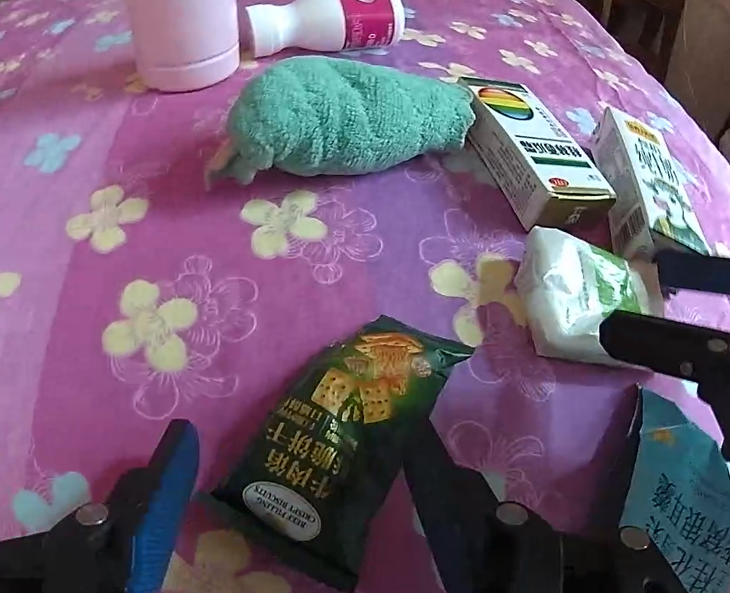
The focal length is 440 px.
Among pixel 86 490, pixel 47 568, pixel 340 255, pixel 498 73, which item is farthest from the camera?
pixel 498 73

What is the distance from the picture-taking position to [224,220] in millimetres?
182

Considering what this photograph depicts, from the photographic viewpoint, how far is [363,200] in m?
0.20

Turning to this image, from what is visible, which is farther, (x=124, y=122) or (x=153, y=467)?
(x=124, y=122)

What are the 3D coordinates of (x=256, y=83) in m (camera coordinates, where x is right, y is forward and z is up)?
(-0.041, 0.163, 0.088)

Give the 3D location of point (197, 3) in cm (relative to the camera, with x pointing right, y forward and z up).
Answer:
(-8.6, 19.7, 16.7)

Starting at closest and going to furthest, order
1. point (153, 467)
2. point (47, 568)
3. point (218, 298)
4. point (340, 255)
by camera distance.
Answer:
point (47, 568) < point (153, 467) < point (218, 298) < point (340, 255)

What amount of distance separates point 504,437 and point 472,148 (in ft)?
0.54

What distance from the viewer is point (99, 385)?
0.13 m

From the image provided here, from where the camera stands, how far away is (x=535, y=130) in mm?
215

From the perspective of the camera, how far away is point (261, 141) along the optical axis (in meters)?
0.16

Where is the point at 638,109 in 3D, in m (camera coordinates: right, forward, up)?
(0.275, 0.345, 0.181)

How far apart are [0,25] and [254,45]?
426 mm

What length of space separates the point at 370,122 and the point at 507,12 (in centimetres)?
41.6

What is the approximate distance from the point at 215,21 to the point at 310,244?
158mm

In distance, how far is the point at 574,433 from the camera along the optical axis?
0.15 m

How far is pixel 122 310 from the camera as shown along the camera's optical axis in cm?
15.1

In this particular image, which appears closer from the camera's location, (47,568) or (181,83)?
(47,568)

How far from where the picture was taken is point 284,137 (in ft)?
0.55

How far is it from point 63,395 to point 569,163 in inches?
9.74

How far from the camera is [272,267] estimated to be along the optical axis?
17.2 centimetres

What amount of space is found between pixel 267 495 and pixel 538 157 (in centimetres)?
18.8
